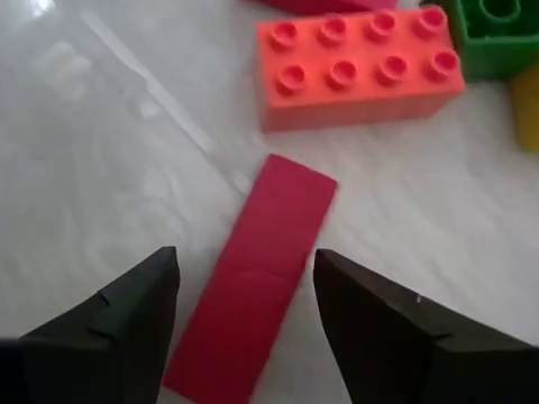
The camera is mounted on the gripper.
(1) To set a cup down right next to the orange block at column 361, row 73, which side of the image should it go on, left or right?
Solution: right
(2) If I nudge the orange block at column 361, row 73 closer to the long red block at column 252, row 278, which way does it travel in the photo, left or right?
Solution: left
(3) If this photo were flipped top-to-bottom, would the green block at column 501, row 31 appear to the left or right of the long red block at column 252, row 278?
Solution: right
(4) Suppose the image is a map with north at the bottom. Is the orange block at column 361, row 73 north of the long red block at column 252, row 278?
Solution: no
